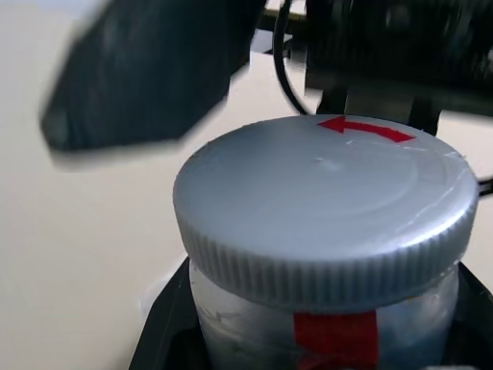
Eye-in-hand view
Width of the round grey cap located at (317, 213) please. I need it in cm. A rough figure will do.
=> Approx. 5 centimetres
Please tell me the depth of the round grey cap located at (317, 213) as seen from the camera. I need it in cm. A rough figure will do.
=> Approx. 7 centimetres
